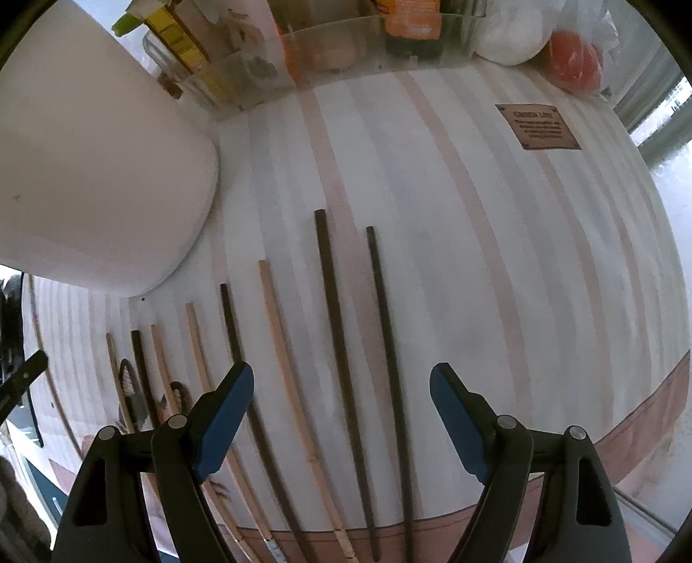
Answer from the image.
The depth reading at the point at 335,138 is 181 mm.
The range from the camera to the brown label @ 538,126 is 167 mm.
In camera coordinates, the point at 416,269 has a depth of 160 mm.
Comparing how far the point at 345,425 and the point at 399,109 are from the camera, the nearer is the point at 345,425.
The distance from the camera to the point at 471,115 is 174 mm.
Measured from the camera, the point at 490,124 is 171 mm away.
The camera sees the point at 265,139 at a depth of 189 mm.
